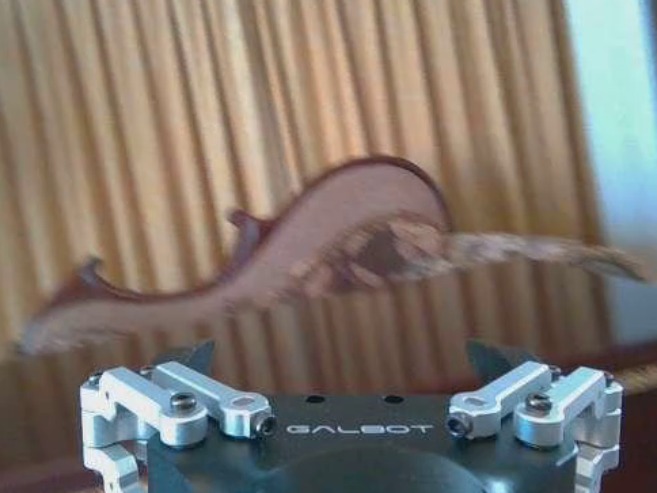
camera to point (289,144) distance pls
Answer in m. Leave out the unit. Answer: 2.55
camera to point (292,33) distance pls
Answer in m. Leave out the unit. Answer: 2.52
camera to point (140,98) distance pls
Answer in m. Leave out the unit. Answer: 2.43
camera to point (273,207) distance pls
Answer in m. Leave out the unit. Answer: 2.47
